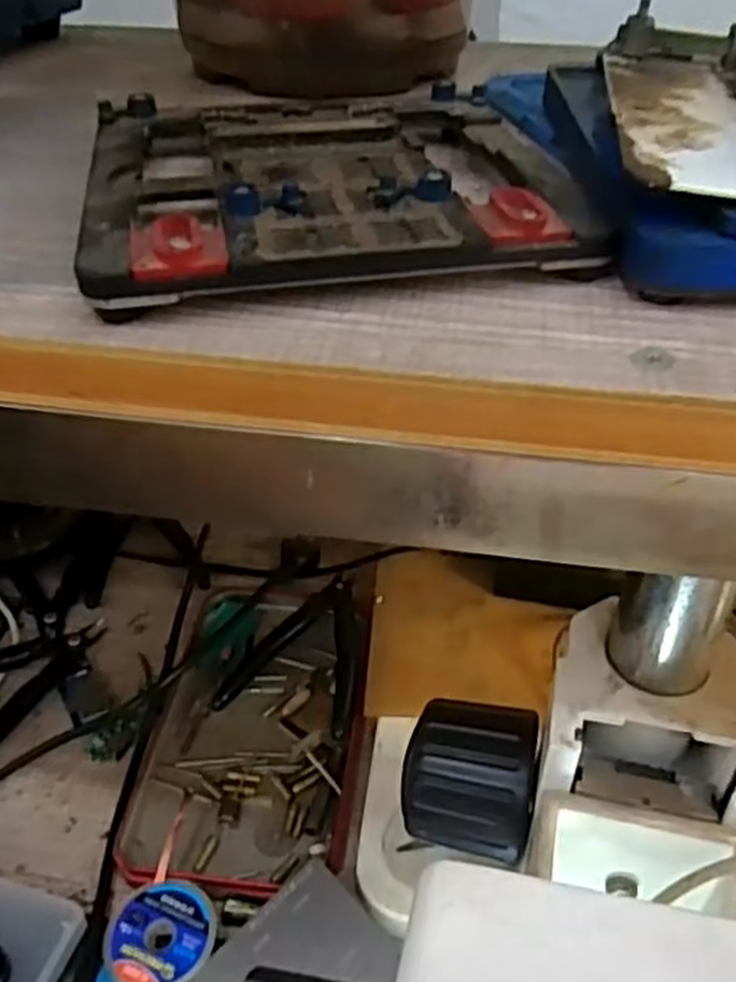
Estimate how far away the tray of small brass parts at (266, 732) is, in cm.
44.6
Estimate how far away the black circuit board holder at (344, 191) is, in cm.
22.1
